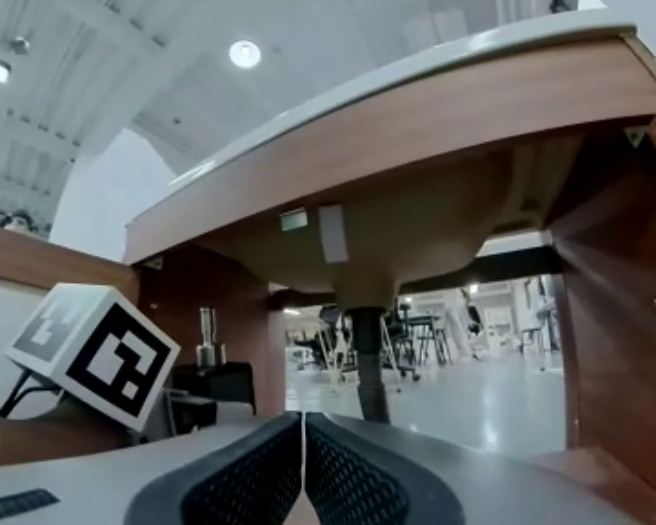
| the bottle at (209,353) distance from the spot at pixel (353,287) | 6.9in |
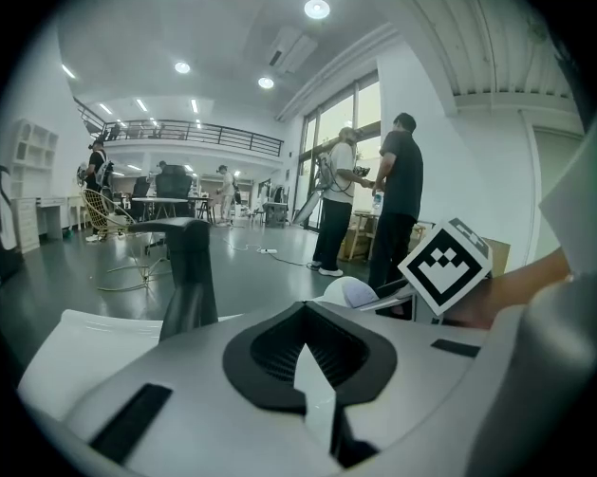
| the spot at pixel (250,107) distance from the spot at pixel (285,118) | 59.6in |
